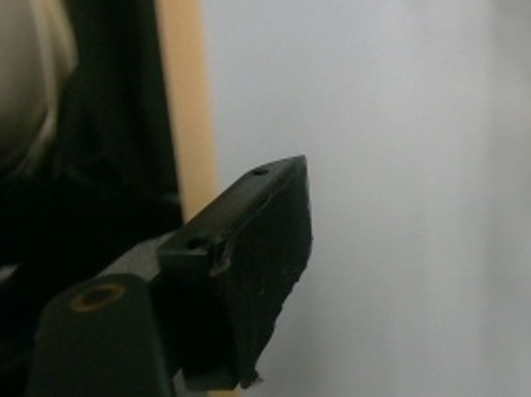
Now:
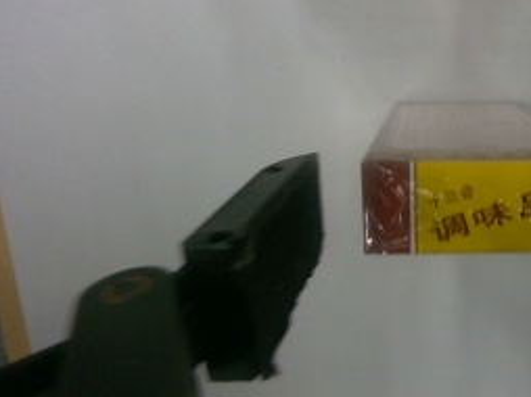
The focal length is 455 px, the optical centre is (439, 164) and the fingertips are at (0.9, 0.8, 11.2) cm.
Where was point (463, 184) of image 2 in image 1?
out of view
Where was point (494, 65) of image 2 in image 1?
out of view
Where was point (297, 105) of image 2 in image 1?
[475, 87]
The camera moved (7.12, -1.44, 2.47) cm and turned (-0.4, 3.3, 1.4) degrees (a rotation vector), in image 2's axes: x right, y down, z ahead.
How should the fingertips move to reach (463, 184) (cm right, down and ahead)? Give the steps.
In image 1: out of view, so can't triangulate
Estimated depth: about 10.3 cm
Right of the camera = (x - centre x) * depth / focal length = (463 - 439) * 10.3 / 455 = 0.5 cm
Down from the camera = (y - centre y) * depth / focal length = (184 - 164) * 10.3 / 455 = 0.5 cm
From the fingertips = (right, down, depth) - fingertips = (0.5, 0.5, 10.3) - (0.9, 0.8, 11.2) = (-0.4, -0.3, -0.9) cm
Is that point where the fingertips would close? yes
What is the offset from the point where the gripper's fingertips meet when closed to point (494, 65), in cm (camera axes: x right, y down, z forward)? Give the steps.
In image 1: out of view, so can't triangulate
Estimated depth: about 21.5 cm
Right of the camera = (x - centre x) * depth / focal length = (494 - 439) * 21.5 / 455 = 2.6 cm
Down from the camera = (y - centre y) * depth / focal length = (65 - 164) * 21.5 / 455 = -4.7 cm
From the fingertips = (right, down, depth) - fingertips = (2.6, -4.7, 21.5) - (0.9, 0.8, 11.2) = (1.7, -5.5, 10.3) cm
Is that point where the fingertips would close? no
